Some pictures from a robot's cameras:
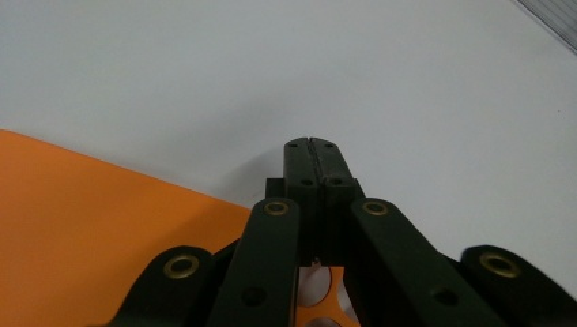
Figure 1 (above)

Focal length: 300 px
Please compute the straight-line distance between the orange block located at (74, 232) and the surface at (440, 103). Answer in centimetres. Roughly 16.5 centimeters in a straight line.
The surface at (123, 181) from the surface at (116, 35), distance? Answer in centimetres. It comes to 7.4 centimeters.
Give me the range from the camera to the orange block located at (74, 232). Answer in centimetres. That's 8.6 centimeters.
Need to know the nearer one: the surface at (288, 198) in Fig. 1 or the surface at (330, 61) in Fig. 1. The nearer one is the surface at (288, 198) in Fig. 1.
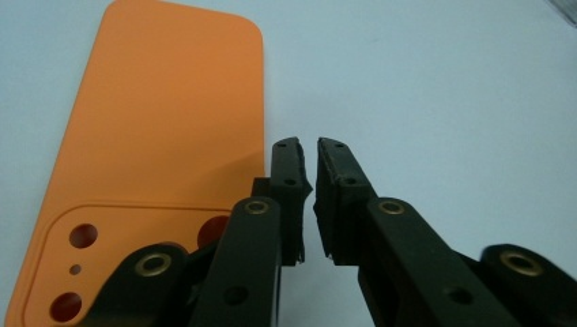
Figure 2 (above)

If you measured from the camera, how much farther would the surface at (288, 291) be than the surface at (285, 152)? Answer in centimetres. About 2.3 centimeters.
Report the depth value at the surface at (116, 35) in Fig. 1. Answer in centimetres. The depth is 12.8 centimeters.
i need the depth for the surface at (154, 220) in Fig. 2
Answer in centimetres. Its depth is about 10.0 centimeters.
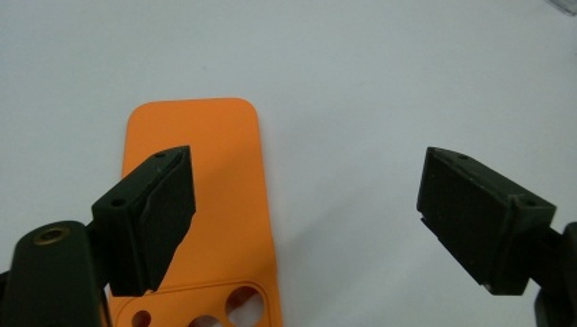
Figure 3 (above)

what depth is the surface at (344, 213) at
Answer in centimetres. 16.8 centimeters or so.
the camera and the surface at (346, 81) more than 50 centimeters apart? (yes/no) No
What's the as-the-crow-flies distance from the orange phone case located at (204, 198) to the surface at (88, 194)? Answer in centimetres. 6.4 centimeters or so.
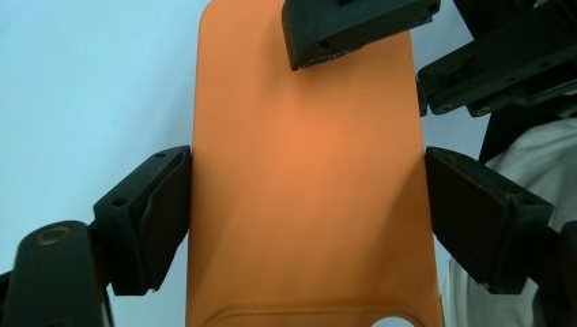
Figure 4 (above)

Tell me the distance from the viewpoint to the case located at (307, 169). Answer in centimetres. About 8.3 centimeters.
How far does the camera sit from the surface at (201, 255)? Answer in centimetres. 7.9 centimeters.
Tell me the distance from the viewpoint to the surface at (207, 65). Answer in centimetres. That's 9.0 centimeters.
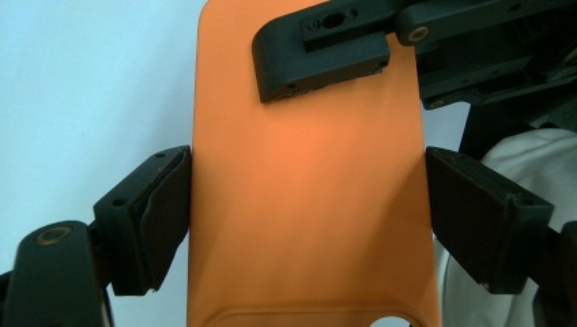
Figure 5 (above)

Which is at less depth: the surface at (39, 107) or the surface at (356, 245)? The surface at (356, 245) is the nearer one.
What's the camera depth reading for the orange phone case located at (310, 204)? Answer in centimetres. Roughly 8.2 centimeters from the viewpoint.
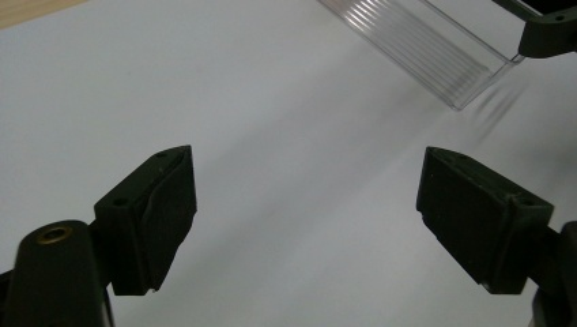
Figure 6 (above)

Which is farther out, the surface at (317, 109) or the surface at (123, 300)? The surface at (317, 109) is the farther one.
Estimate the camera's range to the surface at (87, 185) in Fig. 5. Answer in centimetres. I'd say 19.4 centimeters.
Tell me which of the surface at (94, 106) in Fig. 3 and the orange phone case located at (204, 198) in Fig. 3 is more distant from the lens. The surface at (94, 106) in Fig. 3 is more distant.
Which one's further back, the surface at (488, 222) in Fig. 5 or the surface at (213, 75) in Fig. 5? I'd go with the surface at (213, 75) in Fig. 5.
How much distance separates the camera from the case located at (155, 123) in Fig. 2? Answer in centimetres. That's 11.6 centimeters.
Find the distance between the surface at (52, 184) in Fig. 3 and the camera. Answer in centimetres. Estimated at 15.6 centimeters.
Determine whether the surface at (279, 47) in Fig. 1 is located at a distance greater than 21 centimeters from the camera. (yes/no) No
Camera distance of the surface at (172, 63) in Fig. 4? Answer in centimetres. 21.9 centimeters from the camera.
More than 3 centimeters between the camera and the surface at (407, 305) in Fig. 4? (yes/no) Yes
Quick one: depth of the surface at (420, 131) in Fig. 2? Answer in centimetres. It's roughly 16.9 centimeters from the lens.
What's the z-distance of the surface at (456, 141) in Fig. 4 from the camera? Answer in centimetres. The depth is 23.0 centimeters.
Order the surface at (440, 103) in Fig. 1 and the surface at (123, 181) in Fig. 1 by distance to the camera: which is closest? The surface at (123, 181) in Fig. 1 is closer to the camera.
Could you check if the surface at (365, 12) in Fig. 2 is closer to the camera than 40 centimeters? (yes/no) Yes
